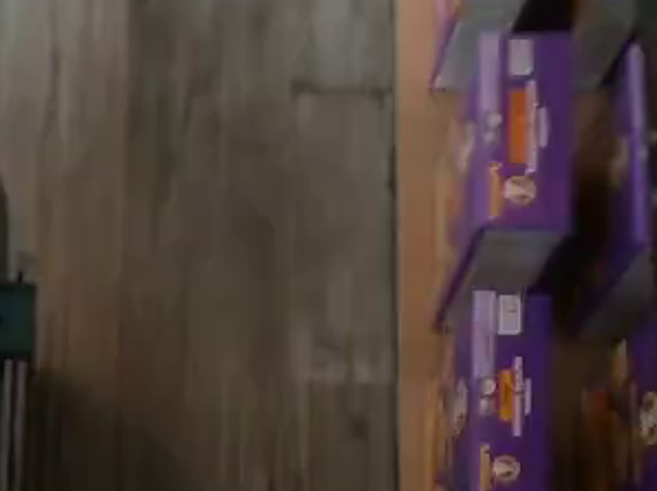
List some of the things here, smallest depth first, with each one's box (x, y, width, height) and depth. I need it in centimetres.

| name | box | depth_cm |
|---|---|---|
| purple box | [437, 33, 136, 293] | 83.3 |
| purple box | [582, 44, 73, 297] | 90.7 |

